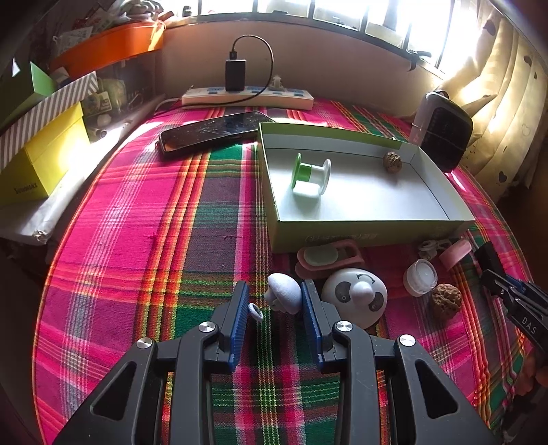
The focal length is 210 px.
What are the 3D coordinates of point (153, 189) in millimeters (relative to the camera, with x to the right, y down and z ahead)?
(-120, -43, 183)

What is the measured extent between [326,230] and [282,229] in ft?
0.097

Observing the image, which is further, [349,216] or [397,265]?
[349,216]

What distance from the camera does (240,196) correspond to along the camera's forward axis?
0.186 meters

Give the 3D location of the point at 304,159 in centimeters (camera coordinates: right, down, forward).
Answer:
(3.5, -8.3, 22.8)

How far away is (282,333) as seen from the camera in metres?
0.118

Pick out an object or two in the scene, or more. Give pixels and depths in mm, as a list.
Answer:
- panda-faced white dome (355, 298): 114 mm
- green-and-white spool (310, 171): 174 mm
- small white jar (420, 276): 130 mm
- dark phone (212, 132): 239 mm
- walnut (392, 160): 225 mm
- open green-and-white box (360, 236): 146 mm

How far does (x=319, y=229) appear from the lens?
0.132 m

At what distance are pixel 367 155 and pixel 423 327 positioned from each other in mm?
222

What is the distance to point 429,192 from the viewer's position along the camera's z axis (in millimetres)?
232

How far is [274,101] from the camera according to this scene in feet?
1.115

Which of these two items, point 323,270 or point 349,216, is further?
point 349,216

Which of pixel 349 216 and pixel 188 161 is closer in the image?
pixel 349 216

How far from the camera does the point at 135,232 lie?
15.0 centimetres

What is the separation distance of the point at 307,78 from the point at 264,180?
446mm

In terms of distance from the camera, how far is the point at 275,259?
0.150 meters

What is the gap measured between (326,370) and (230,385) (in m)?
0.065

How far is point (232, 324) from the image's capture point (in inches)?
3.03
